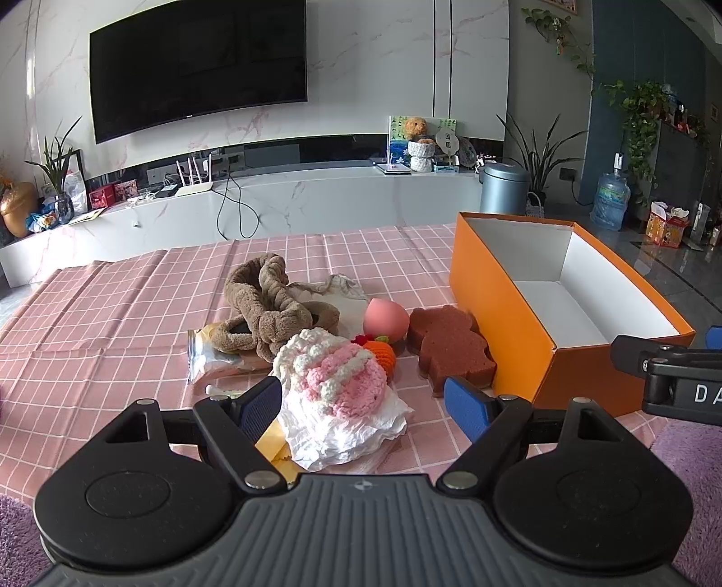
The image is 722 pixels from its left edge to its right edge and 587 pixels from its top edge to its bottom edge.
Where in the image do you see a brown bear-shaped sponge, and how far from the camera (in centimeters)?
[451, 345], 35.2 centimeters

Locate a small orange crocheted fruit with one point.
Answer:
(381, 354)

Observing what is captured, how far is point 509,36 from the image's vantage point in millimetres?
1402

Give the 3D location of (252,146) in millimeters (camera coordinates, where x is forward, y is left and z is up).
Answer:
(1602, 590, 832)

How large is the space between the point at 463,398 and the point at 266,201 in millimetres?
1590

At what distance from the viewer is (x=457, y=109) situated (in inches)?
65.12

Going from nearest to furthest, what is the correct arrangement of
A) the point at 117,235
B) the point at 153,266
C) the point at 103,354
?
the point at 103,354 < the point at 153,266 < the point at 117,235

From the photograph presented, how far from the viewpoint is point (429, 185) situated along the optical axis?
5.390 ft

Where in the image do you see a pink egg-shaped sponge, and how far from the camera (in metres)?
(386,318), 0.369 metres

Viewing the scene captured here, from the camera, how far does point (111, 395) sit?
12.36 inches

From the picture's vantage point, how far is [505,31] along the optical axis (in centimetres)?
138.2

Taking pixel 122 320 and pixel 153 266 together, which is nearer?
pixel 122 320

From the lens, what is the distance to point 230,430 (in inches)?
3.09

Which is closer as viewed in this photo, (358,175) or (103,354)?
(103,354)

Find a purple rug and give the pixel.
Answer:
(686,451)

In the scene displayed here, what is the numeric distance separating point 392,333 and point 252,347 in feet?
0.49

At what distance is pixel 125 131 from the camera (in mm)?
1282

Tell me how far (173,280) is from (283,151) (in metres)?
1.36

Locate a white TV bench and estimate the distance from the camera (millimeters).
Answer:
(316, 194), 1566 millimeters

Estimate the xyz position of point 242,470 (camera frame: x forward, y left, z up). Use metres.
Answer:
(0.064, 0.026, -0.036)

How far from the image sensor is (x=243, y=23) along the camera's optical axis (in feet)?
3.71

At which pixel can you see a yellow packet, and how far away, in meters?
(273, 444), 0.269 meters

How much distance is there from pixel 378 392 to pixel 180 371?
0.807ft
